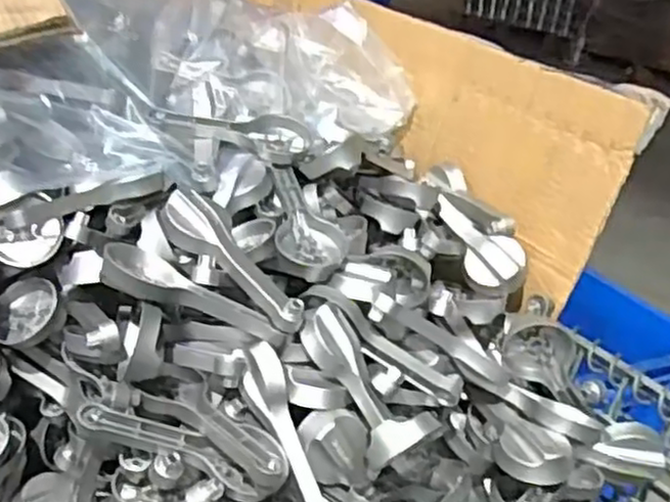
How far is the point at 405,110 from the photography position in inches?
32.45

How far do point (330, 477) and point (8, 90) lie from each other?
396 mm

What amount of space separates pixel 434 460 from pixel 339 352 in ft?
0.51

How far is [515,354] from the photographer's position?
24.75 inches

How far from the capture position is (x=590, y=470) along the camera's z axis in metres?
0.61

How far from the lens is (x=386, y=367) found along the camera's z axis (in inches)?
22.46

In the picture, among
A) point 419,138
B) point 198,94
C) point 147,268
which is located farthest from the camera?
point 419,138

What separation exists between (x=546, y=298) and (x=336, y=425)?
0.898 feet

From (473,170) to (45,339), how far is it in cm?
46.2

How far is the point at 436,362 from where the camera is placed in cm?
58.8

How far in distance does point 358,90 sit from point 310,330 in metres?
0.36

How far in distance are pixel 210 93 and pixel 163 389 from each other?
0.28 m

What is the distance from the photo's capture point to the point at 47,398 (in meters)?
0.57

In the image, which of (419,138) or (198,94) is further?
(419,138)

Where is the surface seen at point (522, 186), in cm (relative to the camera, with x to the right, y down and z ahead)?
(17.8, -6.0, 74.8)

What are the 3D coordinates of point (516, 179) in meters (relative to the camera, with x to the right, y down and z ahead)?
(0.174, -0.067, 0.754)

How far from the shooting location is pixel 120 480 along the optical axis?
495mm

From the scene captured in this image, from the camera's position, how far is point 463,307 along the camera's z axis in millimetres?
661

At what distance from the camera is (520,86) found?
742mm

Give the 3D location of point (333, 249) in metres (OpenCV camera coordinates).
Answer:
(-0.003, 0.001, 0.604)

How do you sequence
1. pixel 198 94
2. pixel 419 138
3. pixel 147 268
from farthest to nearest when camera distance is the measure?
pixel 419 138
pixel 198 94
pixel 147 268
